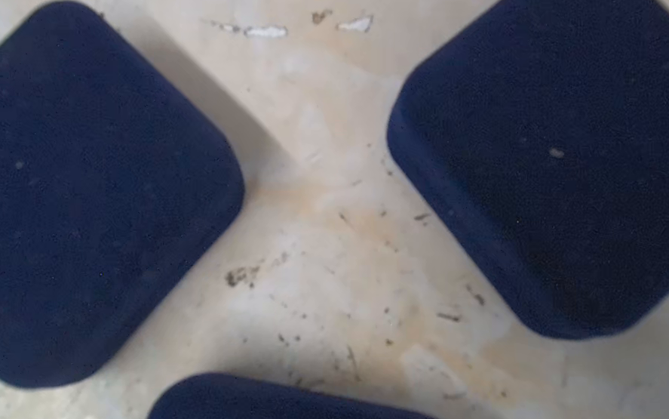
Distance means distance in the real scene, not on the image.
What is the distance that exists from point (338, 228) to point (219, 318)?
0.031m

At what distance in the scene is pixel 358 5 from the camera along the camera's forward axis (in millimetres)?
122

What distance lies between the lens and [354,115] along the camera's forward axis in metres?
0.117

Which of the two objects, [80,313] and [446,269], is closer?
[80,313]

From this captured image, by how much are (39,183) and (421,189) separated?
75 mm

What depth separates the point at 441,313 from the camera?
0.109 m

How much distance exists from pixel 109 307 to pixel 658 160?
0.104 m

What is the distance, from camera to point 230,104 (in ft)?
0.380

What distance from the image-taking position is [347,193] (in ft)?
0.371

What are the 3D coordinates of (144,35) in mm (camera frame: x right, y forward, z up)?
(-46, 118, 39)

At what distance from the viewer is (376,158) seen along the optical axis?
11.5cm

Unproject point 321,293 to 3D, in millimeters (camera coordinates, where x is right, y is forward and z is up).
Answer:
(-3, 108, -17)

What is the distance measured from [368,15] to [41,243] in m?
0.085

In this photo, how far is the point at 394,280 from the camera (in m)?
0.110

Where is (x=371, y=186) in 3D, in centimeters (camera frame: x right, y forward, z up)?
(0.8, 11.4, 0.4)

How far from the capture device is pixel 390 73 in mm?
119

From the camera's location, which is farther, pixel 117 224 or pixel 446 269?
pixel 446 269

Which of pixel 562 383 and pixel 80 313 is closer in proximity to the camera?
pixel 80 313

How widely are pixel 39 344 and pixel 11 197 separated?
26 millimetres

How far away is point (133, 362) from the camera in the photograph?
10.3cm

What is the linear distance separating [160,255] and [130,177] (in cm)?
1.5
